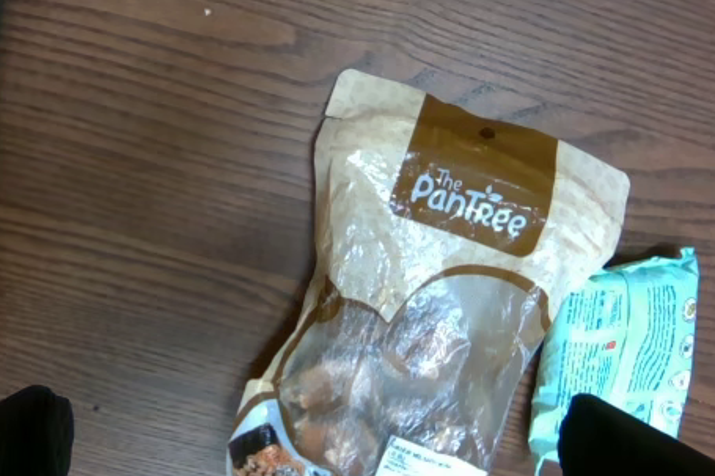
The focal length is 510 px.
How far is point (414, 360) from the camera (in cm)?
24.2
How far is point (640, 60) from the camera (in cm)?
26.0
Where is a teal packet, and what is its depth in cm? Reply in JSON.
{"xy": [619, 338], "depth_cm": 25.4}
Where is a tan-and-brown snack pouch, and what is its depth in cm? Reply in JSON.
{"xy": [470, 211], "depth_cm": 23.2}
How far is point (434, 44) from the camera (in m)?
0.25
